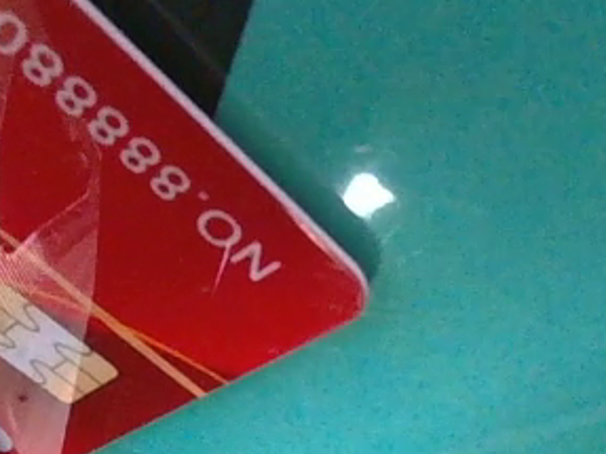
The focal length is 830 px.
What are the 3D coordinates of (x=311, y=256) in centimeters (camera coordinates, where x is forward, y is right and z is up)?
(5.1, 0.1, -0.2)

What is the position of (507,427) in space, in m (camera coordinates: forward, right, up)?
(0.059, 0.015, -0.015)

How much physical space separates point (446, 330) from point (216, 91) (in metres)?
0.022

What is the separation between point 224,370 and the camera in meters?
0.061

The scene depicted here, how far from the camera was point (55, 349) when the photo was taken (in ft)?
0.212

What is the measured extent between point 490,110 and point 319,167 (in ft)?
0.034

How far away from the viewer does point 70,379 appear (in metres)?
0.067

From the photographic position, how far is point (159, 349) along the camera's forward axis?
0.061m

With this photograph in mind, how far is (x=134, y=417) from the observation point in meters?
0.068

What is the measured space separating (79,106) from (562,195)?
28 millimetres

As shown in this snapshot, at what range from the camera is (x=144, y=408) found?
67 mm

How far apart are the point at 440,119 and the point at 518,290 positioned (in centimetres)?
1.3

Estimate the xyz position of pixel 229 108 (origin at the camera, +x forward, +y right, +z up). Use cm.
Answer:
(4.9, -0.4, 0.7)

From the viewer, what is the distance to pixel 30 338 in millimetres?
64

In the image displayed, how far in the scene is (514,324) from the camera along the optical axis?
2.10 inches

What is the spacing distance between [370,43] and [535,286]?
18mm

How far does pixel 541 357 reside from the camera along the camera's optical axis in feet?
0.179
